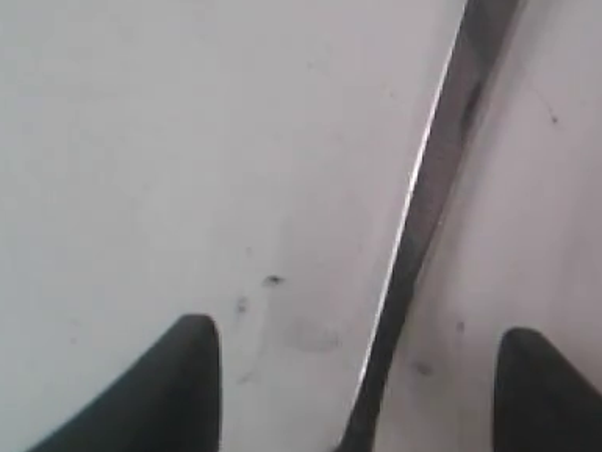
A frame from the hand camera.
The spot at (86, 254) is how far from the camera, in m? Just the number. 0.156
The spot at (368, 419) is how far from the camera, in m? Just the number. 0.155
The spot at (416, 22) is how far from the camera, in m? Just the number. 0.152
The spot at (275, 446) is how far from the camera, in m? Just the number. 0.156
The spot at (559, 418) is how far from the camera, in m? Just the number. 0.095
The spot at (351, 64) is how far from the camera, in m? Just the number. 0.152
